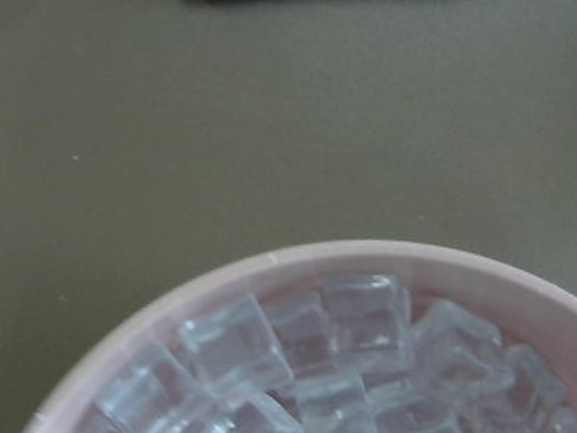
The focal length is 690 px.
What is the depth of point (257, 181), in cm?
27.1
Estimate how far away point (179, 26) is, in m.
0.277
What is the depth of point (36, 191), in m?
0.269
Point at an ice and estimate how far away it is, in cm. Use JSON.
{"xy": [233, 349], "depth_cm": 19.8}
